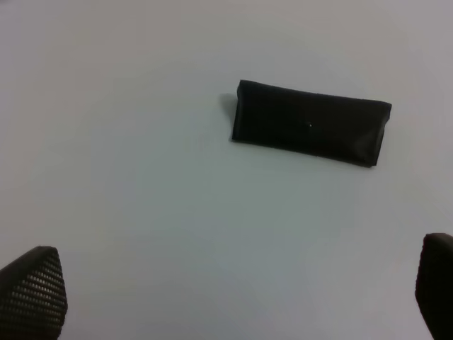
- From fingertips to the whole case near column 311, row 132, what's the distance?
- 374 millimetres
